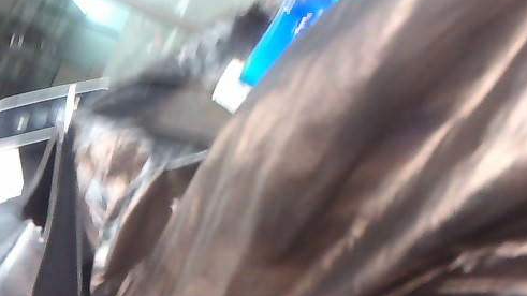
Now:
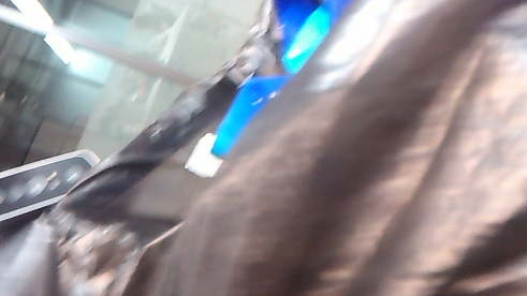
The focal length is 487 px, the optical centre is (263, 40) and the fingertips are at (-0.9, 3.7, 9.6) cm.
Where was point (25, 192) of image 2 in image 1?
[48, 117]
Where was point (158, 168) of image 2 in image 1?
[183, 91]
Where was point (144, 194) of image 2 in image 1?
[168, 111]
